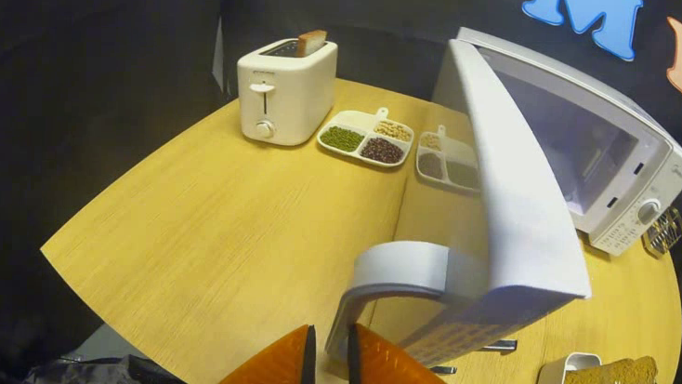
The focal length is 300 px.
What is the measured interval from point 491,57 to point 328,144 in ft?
1.035

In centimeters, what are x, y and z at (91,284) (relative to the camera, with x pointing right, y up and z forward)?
(-31.8, -12.9, 27.1)

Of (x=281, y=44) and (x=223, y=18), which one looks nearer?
(x=281, y=44)

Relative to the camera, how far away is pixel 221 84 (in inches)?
38.42

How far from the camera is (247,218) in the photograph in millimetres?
393

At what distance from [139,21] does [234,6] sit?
0.342 metres

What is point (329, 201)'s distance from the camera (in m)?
0.432

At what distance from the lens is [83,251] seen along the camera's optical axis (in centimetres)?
30.5

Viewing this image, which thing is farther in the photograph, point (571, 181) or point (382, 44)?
point (382, 44)

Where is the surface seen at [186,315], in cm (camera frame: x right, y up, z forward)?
(-16.6, -15.0, 27.0)

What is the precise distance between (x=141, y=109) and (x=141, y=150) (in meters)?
0.147

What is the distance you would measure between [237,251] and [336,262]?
0.122m

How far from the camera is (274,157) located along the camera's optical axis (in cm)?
50.1

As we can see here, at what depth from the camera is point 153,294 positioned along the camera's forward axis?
0.282 metres

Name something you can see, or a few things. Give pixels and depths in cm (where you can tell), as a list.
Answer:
- white box microwave (594,161)
- door handle (394,272)
- white two-slot toaster (285,91): 43.9 cm
- pale wooden table (213,235): 36.3 cm
- white divided grain tray (366,139): 55.2 cm

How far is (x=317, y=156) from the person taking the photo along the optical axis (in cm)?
50.9

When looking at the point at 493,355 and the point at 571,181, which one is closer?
the point at 493,355

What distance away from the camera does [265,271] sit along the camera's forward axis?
33.1cm
